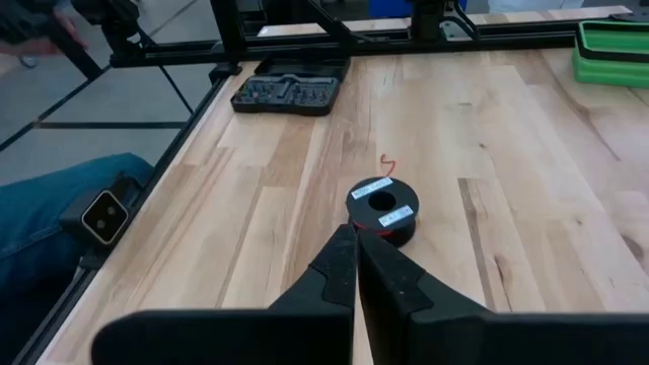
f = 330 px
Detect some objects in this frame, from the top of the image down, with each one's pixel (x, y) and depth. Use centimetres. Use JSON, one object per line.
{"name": "green plastic container", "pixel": [615, 53], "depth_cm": 43.2}
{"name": "black wire spool", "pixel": [386, 207], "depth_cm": 31.7}

